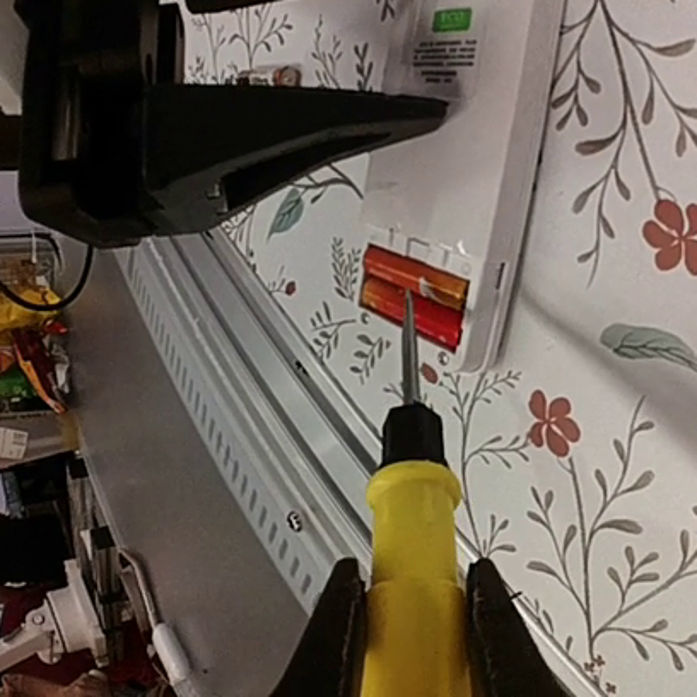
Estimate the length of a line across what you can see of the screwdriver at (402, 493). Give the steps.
Real size ≈ 1.8 cm
Endpoints: (368, 493), (460, 493)
Size in pixels = 460 − 368 = 92 px
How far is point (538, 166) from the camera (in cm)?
15.7
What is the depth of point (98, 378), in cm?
53.5
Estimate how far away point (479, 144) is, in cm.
15.0
